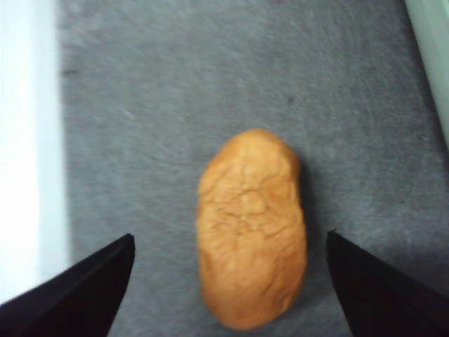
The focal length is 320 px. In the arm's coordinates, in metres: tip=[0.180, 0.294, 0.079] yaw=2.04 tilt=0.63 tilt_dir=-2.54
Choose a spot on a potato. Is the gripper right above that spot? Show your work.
Potato: pixel (252, 225)
Spot straight below the gripper: (235, 244)
Error right in the image ≈ 0.007 m
Error up in the image ≈ 0.008 m
Image right, in the arm's axes = (cos(yaw), sin(yaw)) = (cos(2.04), sin(2.04)) = (-0.452, 0.892)
Image up, in the arm's axes = (-sin(yaw), cos(yaw)) = (-0.892, -0.452)
Move = error right × image right + error up × image up = 0.007 × (-0.452, 0.892) + 0.008 × (-0.892, -0.452) = (-0.010, 0.003) m
Goal = tip + move = (0.180, 0.294) + (-0.010, 0.003) = (0.170, 0.297) m
Length of the move = √((-0.010)² + 0.003²) = 0.010 m
Lined up (within 0.02 m)? 0.010 < 0.02, so yes
